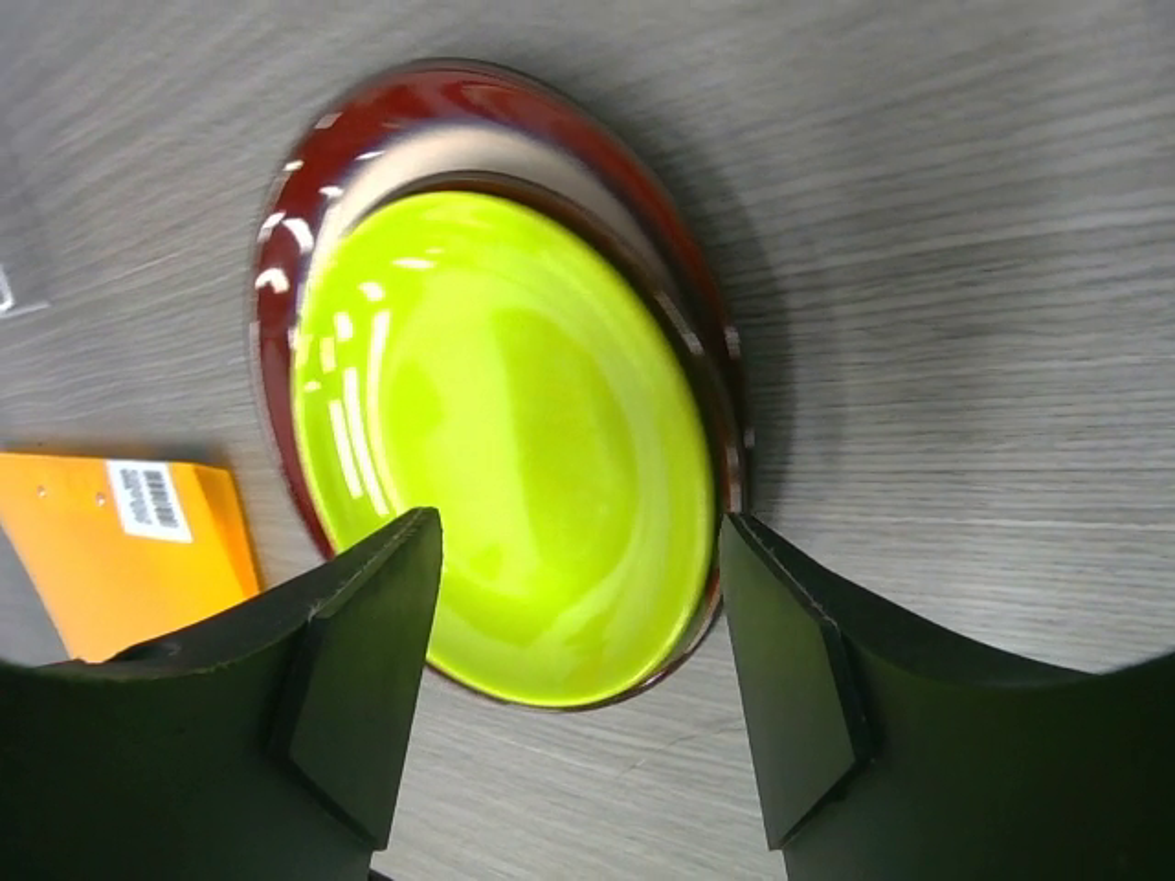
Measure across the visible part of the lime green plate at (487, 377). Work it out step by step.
Physical span ~ 14.4 cm
Opposite edges: (339, 247), (674, 645)
Apparent span = sqrt((674 - 339)**2 + (645 - 247)**2) = 520 px
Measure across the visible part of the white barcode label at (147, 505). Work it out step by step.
Physical span ~ 4.1 cm
Opposite edges: (133, 462), (159, 539)
Apparent span = sqrt((159 - 133)**2 + (539 - 462)**2) = 81 px
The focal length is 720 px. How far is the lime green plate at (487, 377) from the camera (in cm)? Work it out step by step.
Distance = focal length * physical span / apparent span = 720 * 14.4 / 520 = 19.9 cm
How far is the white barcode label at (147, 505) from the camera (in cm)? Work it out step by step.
Distance = focal length * physical span / apparent span = 720 * 4.1 / 81 = 36.4 cm
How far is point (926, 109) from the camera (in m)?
0.150
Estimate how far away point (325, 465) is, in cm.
24.1
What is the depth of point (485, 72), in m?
0.179
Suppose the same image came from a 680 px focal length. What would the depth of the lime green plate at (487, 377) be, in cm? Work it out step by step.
Distance = focal length * physical span / apparent span = 680 * 14.4 / 520 = 18.8 cm
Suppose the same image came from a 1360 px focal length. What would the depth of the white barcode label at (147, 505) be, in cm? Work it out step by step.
Distance = focal length * physical span / apparent span = 1360 * 4.1 / 81 = 68.8 cm
